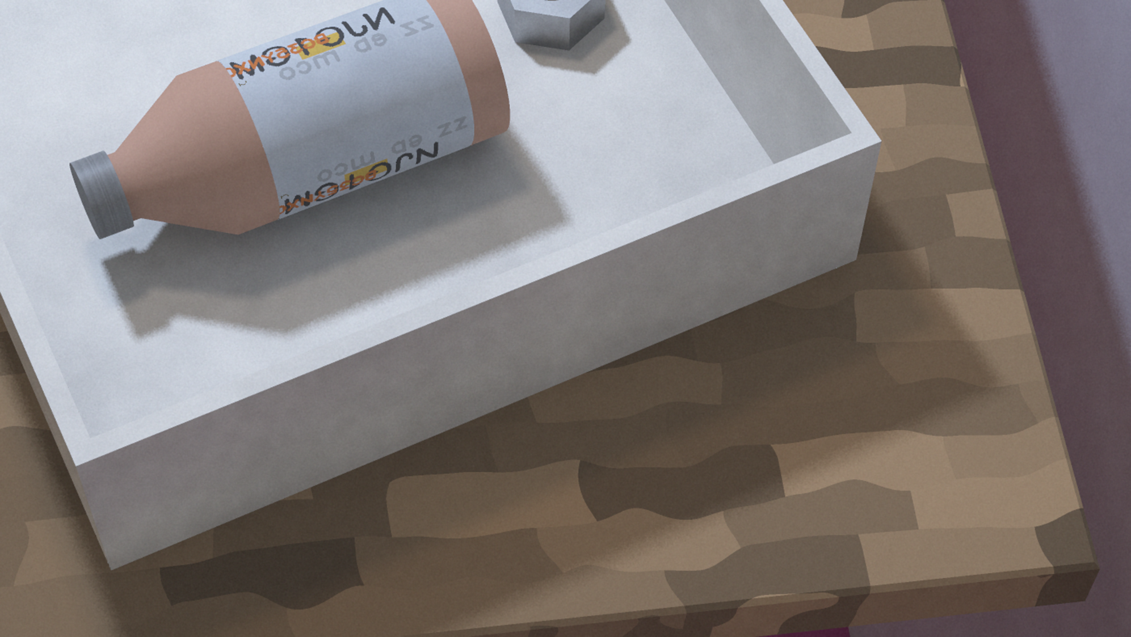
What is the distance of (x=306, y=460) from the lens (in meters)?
0.810

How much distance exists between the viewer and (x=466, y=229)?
88.4 centimetres

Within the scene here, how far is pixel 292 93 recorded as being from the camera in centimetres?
84.1

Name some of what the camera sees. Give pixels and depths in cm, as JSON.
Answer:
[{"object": "bottle", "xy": [304, 120], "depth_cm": 84.0}]

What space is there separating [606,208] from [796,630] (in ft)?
0.585

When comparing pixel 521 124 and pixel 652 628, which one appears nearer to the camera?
pixel 652 628

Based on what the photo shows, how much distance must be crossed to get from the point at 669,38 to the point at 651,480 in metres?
0.201

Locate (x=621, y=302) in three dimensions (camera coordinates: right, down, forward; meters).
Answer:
(0.020, -0.006, 0.825)

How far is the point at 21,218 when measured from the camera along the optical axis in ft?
2.900

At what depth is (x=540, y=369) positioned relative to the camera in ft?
2.744

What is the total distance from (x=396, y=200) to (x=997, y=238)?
0.758ft

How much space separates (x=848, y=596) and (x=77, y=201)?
329 mm

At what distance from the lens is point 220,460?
784 millimetres

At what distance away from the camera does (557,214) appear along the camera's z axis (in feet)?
2.915

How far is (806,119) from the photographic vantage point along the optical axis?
855mm

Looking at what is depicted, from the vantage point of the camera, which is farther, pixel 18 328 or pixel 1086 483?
pixel 1086 483

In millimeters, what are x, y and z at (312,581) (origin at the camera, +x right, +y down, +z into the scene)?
(-88, 91, 807)

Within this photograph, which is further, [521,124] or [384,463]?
[521,124]
